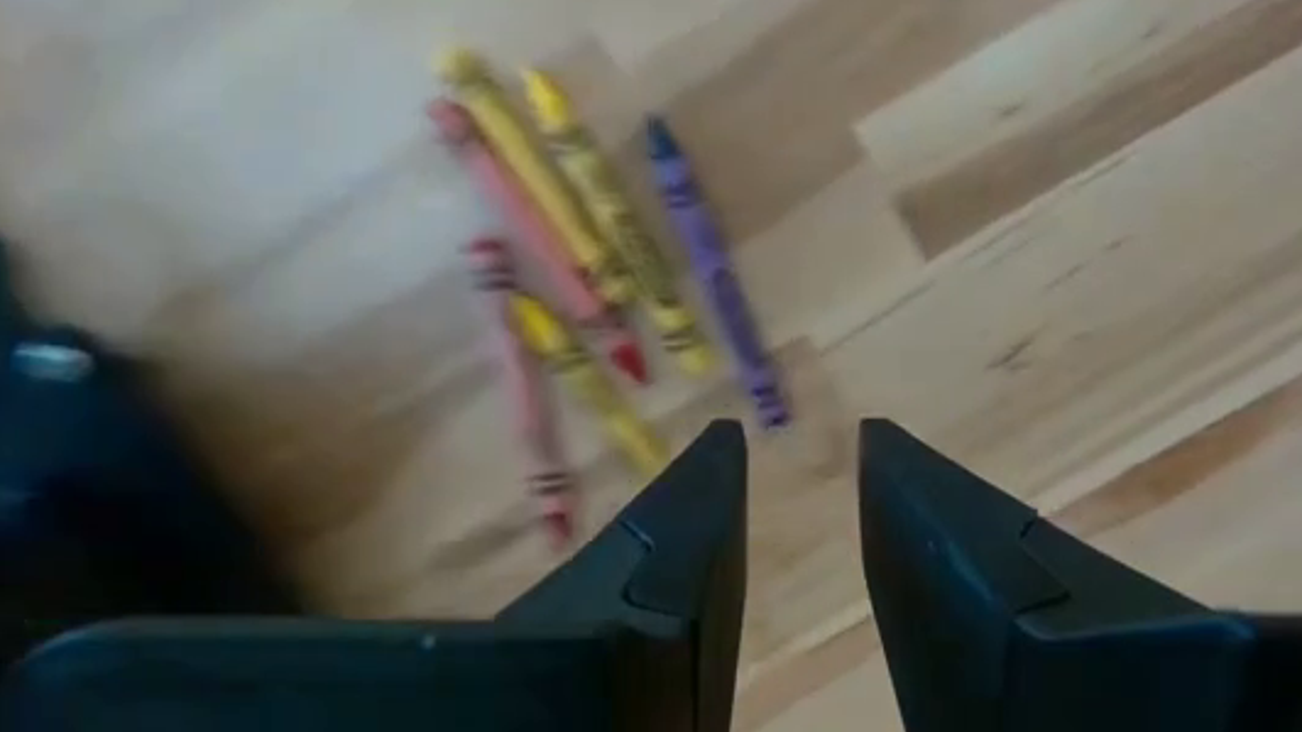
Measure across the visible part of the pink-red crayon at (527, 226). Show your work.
Actual size ≈ 9.6 cm
Endpoints: (434, 101), (645, 383)
Apparent size = √((645 - 434)² + (383 - 101)²) = 352 px
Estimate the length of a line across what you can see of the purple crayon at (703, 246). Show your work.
Actual size ≈ 9.4 cm
Endpoints: (648, 119), (781, 424)
Apparent size = √((781 - 648)² + (424 - 119)²) = 333 px
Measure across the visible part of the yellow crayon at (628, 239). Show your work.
Actual size ≈ 9.4 cm
Endpoints: (530, 71), (704, 370)
Apparent size = √((704 - 530)² + (370 - 71)²) = 346 px
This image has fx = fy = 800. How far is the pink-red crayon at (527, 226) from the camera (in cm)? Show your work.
Distance = focal length · actual size / apparent size = 800 · 9.6 / 352 = 21.8 cm
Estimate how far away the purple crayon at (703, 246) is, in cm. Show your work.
Distance = focal length · actual size / apparent size = 800 · 9.4 / 333 = 22.6 cm
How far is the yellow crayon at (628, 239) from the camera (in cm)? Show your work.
Distance = focal length · actual size / apparent size = 800 · 9.4 / 346 = 21.7 cm
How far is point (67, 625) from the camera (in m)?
0.18
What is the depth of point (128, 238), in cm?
21.6
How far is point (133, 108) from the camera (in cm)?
21.0
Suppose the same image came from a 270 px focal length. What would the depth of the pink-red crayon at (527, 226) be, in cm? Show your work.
Distance = focal length · actual size / apparent size = 270 · 9.6 / 352 = 7.4 cm
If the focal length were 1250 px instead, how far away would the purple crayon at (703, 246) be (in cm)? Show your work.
Distance = focal length · actual size / apparent size = 1250 · 9.4 / 333 = 35.3 cm
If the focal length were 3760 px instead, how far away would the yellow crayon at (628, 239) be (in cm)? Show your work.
Distance = focal length · actual size / apparent size = 3760 · 9.4 / 346 = 102.2 cm
